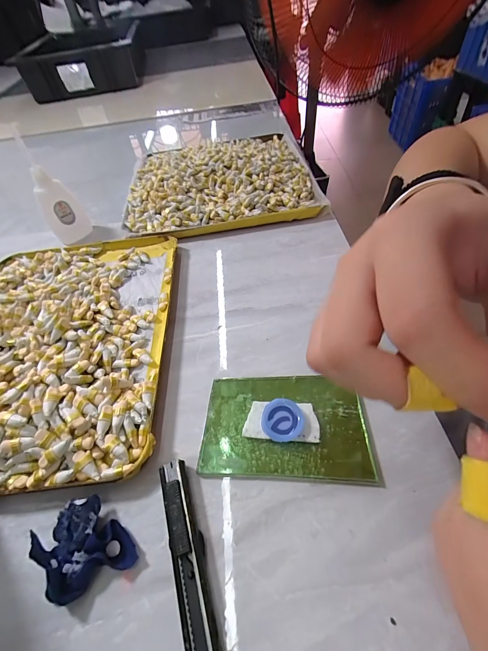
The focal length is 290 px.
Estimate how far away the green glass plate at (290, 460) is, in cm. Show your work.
Edges: (198, 455), (379, 465)
Actual span ≈ 11.9 cm
Span in the image = sqrt((379 - 198)^2 + (465 - 455)^2) = 181 px
Depth = focal length * actual span / span in the image = 290 * 11.9 / 181 = 19.1 cm
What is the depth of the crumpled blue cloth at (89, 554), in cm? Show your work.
Edges: (45, 594), (135, 541)
Actual span ≈ 5.6 cm
Span in the image = sqrt((135 - 45)^2 + (594 - 541)^2) = 104 px
Depth = focal length * actual span / span in the image = 290 * 5.6 / 104 = 15.6 cm
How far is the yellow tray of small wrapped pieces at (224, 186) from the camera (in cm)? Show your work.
Edges: (123, 219), (320, 188)
Actual span ≈ 27.2 cm
Span in the image = sqrt((320 - 123)^2 + (219 - 188)^2) = 199 px
Depth = focal length * actual span / span in the image = 290 * 27.2 / 199 = 39.6 cm
